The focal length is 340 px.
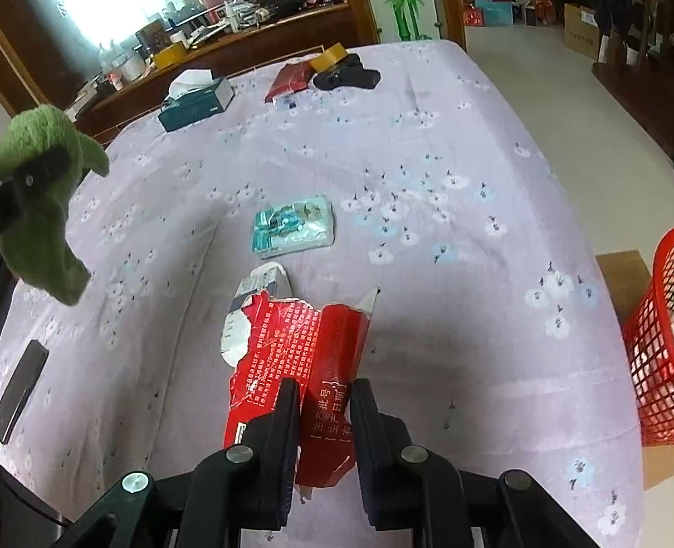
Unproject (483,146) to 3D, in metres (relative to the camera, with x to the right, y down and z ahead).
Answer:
(0.168, -0.148, 0.348)

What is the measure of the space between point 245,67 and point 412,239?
2.784 ft

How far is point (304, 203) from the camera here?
323 mm

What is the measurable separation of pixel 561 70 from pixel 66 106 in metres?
3.169

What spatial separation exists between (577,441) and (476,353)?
0.098m

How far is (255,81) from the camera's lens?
0.629 meters

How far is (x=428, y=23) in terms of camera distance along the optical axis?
835 millimetres

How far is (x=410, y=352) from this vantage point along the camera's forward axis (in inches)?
9.24

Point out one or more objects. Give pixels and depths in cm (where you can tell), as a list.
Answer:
- cardboard box [622,270]
- tissue box [195,100]: 57.0 cm
- tape roll [332,56]: 55.3 cm
- teal tissue pack [293,223]: 31.3 cm
- white wrapper [260,287]
- red packet [291,78]: 56.1 cm

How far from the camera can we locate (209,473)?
0.207ft

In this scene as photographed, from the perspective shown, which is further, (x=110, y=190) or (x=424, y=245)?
(x=110, y=190)

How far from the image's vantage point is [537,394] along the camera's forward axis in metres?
0.188

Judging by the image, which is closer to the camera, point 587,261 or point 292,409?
point 292,409

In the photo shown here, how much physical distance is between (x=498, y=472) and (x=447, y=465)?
144 mm

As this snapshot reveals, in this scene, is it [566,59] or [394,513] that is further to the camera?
[566,59]

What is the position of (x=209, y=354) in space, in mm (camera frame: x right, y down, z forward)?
(-111, 69, 278)

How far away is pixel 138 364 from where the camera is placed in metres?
0.290

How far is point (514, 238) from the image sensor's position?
0.873 feet
